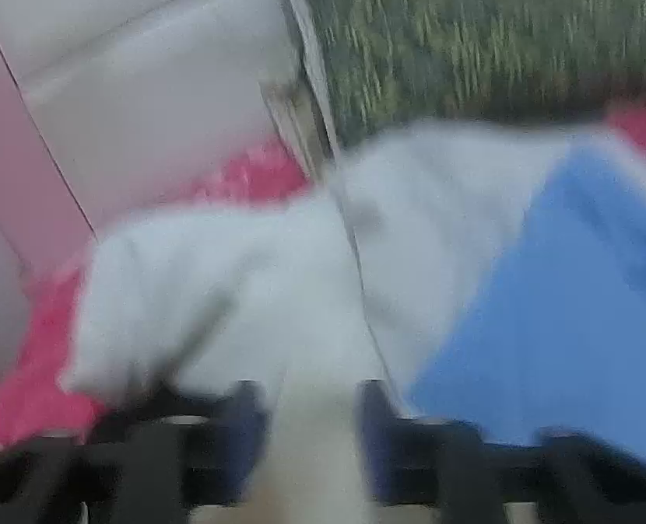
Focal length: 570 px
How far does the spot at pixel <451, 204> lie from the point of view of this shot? 20.5 centimeters
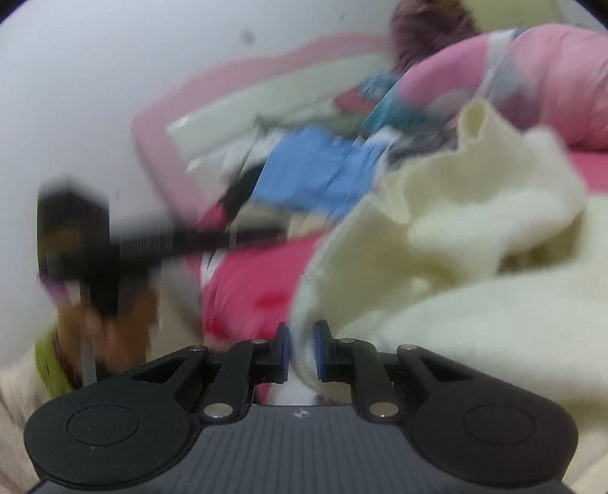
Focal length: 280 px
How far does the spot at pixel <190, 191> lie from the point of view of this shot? 97.0 centimeters
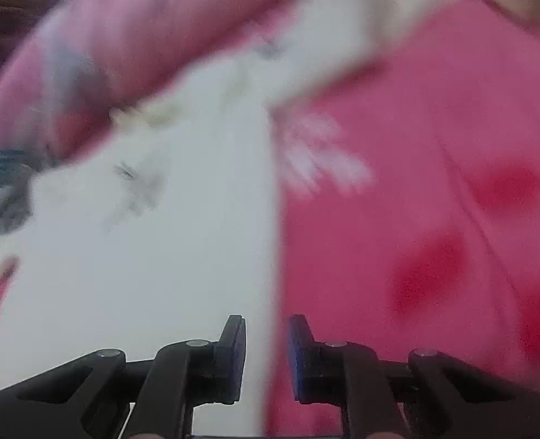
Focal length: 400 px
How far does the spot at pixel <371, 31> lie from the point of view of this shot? 40.2 centimeters
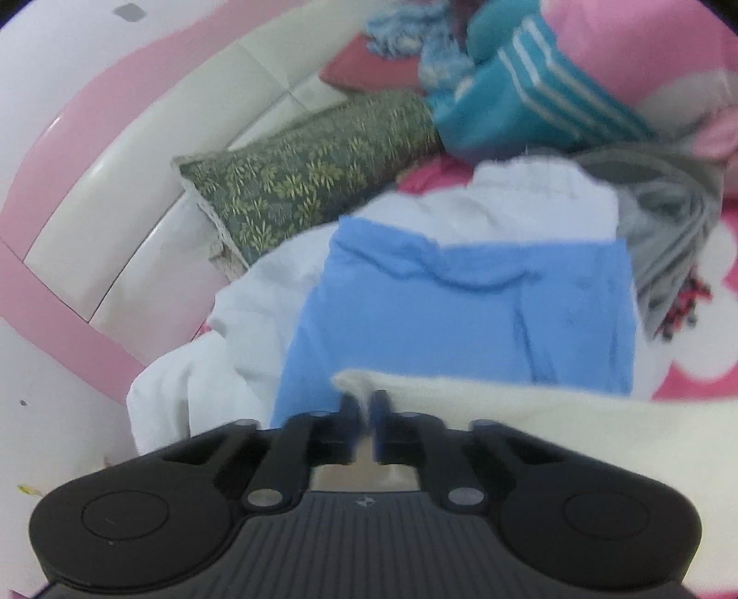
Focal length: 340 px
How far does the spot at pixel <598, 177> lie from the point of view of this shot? 22.3 centimeters
